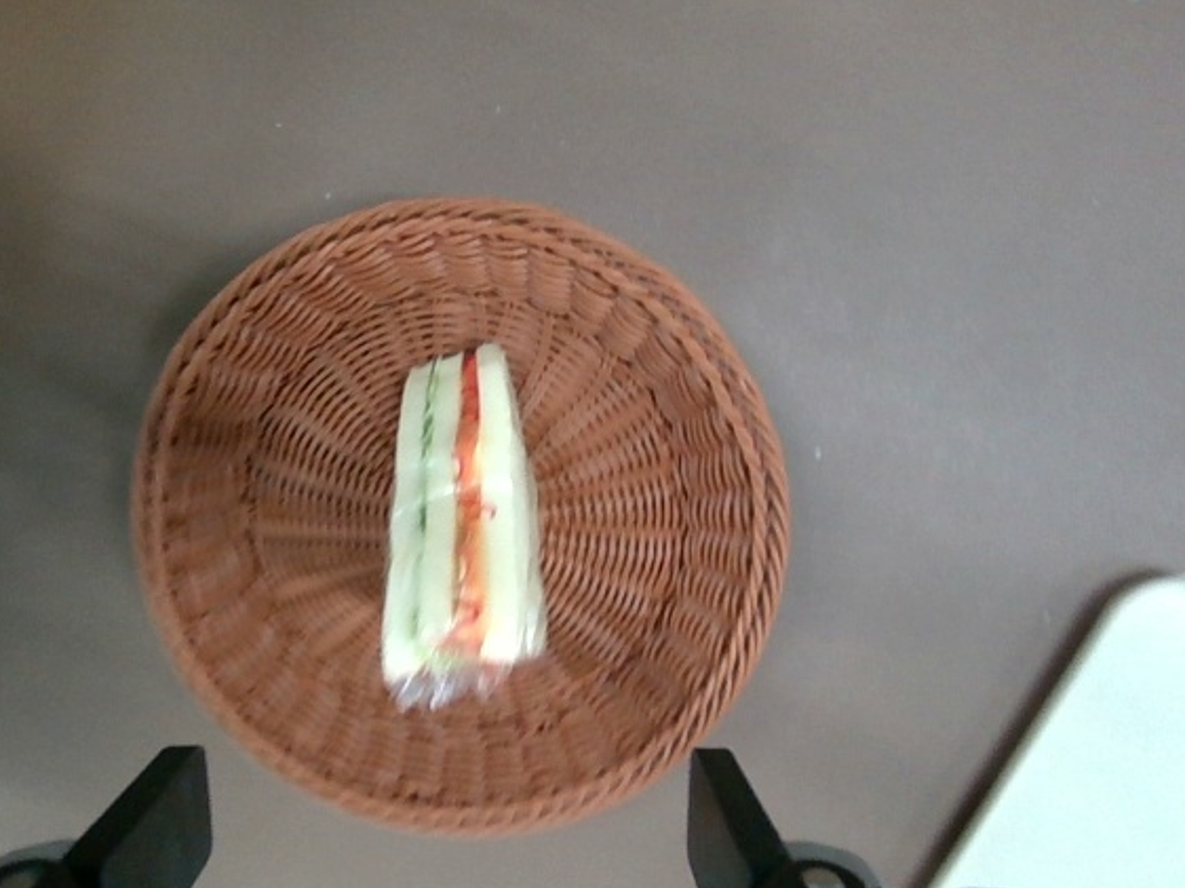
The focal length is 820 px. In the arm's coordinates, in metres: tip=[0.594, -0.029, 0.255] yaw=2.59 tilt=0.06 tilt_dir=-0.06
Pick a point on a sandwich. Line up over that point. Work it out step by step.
Sandwich: at (458, 536)
Where the gripper would land: (503, 560)
Error right in the picture ≈ -0.017 m
Error up in the picture ≈ 0.007 m
Picture right, in the arm's axes = (cos(yaw), sin(yaw)) = (cos(2.59), sin(2.59)) = (-0.852, 0.524)
Picture up, in the arm's axes = (-sin(yaw), cos(yaw)) = (-0.524, -0.852)
Move = error right * picture right + error up * picture up = -0.017 * (-0.852, 0.524) + 0.007 * (-0.524, -0.852) = (0.011, -0.015) m
Target = tip + move = (0.594, -0.029) + (0.011, -0.015) = (0.605, -0.044) m
Length of the move = sqrt(0.011^2 + (-0.015)^2) = 0.019 m
Lined up before the move (within 0.02 m)? 0.019 < 0.02, so yes
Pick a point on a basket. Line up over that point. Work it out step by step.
Basket: at (680, 676)
Where the gripper would land: (503, 560)
Error right in the picture ≈ 0.079 m
Error up in the picture ≈ -0.075 m
Picture right, in the arm's axes = (cos(yaw), sin(yaw)) = (cos(2.59), sin(2.59)) = (-0.852, 0.524)
Picture up, in the arm's axes = (-sin(yaw), cos(yaw)) = (-0.524, -0.852)
Move = error right * picture right + error up * picture up = 0.079 * (-0.852, 0.524) + (-0.075) * (-0.524, -0.852) = (-0.028, 0.105) m
Target = tip + move = (0.594, -0.029) + (-0.028, 0.105) = (0.566, 0.076) m
Length of the move = sqrt((-0.028)^2 + 0.105^2) = 0.109 m
Lined up before the move (within 0.02 m)? 0.109 >= 0.02, so no
